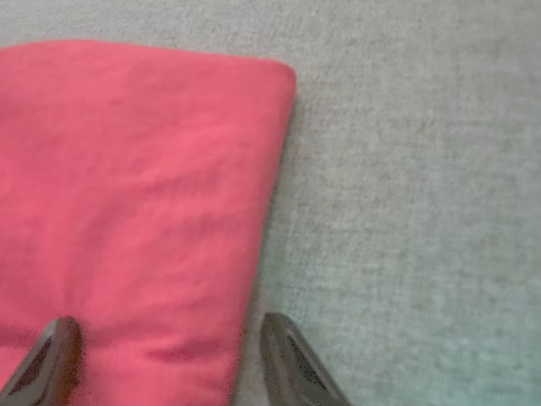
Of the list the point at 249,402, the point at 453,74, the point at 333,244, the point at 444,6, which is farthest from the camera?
the point at 444,6

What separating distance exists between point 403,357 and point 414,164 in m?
0.05

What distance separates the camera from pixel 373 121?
134 mm

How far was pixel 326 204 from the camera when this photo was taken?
11.6 cm

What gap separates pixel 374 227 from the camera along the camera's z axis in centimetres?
11.0

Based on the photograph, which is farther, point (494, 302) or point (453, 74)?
point (453, 74)

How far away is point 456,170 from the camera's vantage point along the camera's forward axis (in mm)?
119

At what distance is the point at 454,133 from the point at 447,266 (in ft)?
0.13

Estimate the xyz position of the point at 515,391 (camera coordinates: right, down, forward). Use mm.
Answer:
(41, 32, 84)

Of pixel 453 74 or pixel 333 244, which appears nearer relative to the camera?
pixel 333 244

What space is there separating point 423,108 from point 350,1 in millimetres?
65

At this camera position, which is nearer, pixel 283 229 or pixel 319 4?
pixel 283 229

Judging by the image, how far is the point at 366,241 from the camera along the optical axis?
108mm

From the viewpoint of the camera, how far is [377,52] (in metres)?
0.15

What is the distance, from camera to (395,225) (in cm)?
11.0

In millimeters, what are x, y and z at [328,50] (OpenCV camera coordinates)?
(16, -45, 160)

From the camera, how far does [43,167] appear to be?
11.5 centimetres

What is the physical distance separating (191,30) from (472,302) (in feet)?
0.46

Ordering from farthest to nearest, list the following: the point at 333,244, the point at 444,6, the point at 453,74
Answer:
the point at 444,6 → the point at 453,74 → the point at 333,244

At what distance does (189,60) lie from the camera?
13.7cm

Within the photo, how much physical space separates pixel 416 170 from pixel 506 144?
0.02 metres

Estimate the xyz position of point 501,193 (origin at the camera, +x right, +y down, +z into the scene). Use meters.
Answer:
(0.047, -0.001, 0.112)
